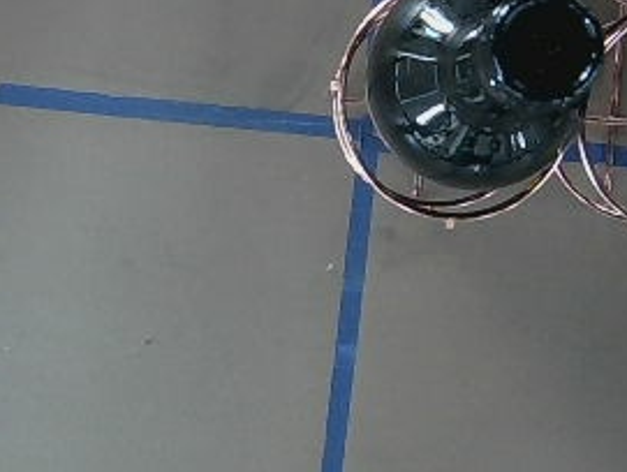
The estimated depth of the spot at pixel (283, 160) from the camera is 50 centimetres.
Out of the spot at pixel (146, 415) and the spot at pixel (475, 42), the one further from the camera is the spot at pixel (146, 415).
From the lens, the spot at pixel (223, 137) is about 50 centimetres away.
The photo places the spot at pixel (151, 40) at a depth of 49 centimetres.
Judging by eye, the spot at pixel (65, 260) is 50 centimetres from the camera.
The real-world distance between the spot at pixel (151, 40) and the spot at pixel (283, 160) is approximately 8 centimetres.
